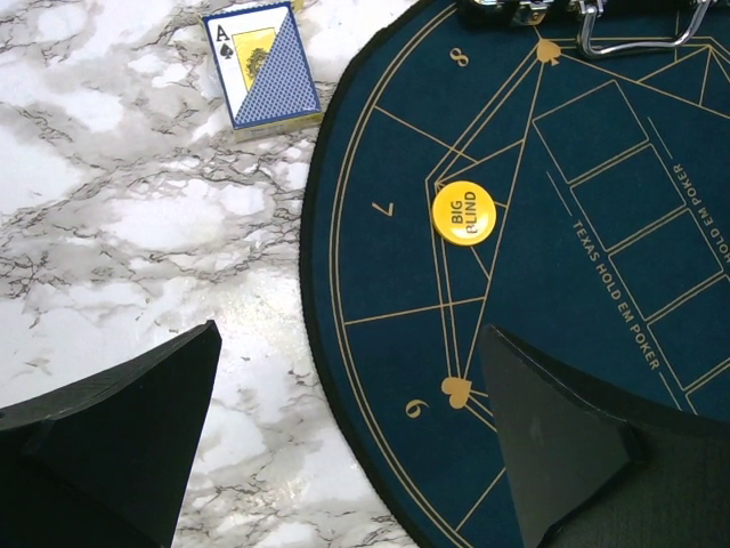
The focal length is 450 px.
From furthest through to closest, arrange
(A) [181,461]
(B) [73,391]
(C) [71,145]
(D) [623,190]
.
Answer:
(D) [623,190] > (C) [71,145] > (A) [181,461] > (B) [73,391]

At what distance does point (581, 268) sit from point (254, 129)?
0.273 m

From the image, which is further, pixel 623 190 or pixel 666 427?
pixel 623 190

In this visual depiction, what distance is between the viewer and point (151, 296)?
1.031 ft

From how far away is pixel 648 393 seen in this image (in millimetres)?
350

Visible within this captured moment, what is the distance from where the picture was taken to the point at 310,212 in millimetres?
332

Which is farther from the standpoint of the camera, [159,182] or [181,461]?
[159,182]

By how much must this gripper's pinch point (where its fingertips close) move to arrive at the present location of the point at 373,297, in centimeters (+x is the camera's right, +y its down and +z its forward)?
(1.0, -0.6, 18.1)

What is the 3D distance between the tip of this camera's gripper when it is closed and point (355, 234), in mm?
192

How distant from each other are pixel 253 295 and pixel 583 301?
0.255 meters

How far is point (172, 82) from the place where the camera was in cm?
33.4

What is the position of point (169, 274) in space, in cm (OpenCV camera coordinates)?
(-14.2, -0.4, 31.7)

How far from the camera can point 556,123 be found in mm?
367

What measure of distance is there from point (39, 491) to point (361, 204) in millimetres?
287

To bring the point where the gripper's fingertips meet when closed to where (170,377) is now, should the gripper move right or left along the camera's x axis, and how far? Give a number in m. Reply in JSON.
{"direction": "left", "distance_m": 0.043}

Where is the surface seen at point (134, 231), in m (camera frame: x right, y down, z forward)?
(-0.168, -0.035, 0.318)

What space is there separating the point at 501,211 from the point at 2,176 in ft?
1.195

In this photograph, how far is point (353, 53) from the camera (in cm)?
35.4

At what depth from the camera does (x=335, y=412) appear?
1.045 feet

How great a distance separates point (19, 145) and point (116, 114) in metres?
0.069

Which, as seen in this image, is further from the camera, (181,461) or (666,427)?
(181,461)

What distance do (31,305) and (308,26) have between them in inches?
11.41

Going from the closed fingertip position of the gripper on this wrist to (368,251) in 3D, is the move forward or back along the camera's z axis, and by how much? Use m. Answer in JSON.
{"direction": "forward", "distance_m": 0.185}

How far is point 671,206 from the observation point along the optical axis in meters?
0.372

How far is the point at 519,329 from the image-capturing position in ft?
1.122

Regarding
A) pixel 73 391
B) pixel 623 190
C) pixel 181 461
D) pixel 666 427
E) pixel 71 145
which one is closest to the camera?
pixel 666 427

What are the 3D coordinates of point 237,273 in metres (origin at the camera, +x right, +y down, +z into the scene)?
(-0.095, -0.004, 0.324)
